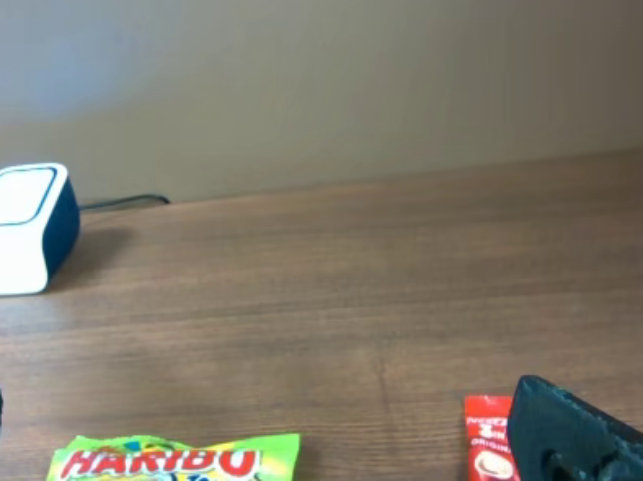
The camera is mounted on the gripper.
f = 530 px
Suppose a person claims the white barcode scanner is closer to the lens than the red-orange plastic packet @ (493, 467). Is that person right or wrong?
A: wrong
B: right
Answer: A
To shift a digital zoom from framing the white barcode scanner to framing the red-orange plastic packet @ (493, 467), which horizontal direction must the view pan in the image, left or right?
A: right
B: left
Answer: A
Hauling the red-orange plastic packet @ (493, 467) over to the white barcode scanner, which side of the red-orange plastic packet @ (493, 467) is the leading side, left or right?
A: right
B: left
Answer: B
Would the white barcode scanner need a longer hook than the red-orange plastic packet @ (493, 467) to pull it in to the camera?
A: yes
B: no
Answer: A
